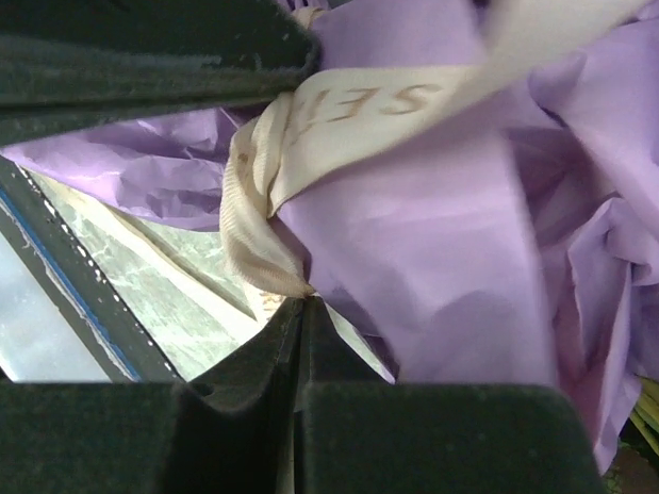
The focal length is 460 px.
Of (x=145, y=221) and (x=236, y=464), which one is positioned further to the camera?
(x=145, y=221)

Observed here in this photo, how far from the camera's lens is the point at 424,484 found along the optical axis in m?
0.029

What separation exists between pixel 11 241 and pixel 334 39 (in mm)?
421

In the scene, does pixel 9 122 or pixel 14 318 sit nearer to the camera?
pixel 9 122

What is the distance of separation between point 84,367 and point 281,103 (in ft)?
1.419

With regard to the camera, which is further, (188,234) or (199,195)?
(188,234)

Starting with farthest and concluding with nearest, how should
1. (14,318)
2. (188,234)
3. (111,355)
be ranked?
(14,318)
(111,355)
(188,234)

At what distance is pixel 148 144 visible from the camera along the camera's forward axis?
12.7cm

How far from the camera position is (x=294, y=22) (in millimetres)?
96

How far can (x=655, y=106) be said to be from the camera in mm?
91

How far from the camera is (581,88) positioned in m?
0.094

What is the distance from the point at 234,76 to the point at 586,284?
88 millimetres

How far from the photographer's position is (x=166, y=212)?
132 millimetres

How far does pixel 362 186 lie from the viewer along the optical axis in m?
0.097

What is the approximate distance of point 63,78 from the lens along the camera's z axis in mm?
68

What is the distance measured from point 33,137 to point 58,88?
0.017 meters

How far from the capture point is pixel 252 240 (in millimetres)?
112

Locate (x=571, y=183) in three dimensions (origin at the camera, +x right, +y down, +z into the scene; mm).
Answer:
(56, -15, 108)

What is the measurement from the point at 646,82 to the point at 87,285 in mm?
366

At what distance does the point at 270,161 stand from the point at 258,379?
0.151 ft

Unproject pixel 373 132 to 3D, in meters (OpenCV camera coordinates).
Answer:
(0.008, -0.022, 0.089)

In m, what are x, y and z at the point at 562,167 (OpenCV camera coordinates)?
(0.054, -0.018, 0.107)

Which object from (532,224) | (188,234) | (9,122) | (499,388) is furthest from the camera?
(188,234)
